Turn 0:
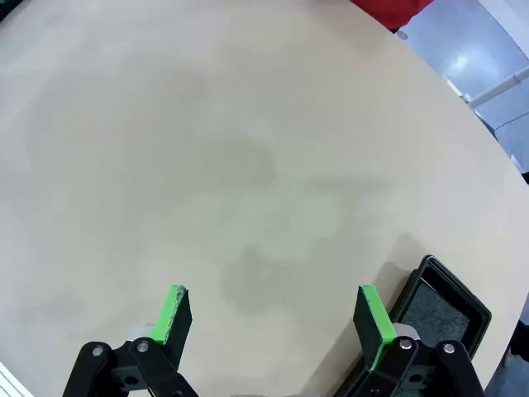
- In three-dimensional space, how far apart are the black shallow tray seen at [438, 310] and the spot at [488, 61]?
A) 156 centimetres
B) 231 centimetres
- B
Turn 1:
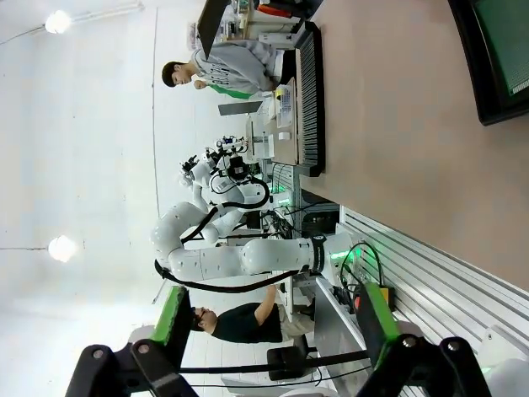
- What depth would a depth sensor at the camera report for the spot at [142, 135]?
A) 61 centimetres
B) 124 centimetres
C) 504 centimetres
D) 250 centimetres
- C
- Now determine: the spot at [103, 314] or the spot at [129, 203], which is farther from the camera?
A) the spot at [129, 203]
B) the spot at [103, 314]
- A
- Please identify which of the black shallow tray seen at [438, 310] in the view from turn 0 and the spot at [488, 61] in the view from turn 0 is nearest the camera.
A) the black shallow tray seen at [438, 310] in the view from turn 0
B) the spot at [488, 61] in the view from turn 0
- A
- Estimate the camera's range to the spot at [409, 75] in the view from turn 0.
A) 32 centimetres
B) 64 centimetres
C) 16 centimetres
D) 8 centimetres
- A
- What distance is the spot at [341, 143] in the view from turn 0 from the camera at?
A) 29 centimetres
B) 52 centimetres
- A
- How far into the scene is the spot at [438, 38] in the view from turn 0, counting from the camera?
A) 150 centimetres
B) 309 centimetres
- A
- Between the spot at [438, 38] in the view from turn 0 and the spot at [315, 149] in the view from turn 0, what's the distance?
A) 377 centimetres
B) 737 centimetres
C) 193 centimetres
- C
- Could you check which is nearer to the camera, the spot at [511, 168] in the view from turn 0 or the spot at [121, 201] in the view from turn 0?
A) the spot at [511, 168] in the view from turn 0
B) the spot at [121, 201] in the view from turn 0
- B
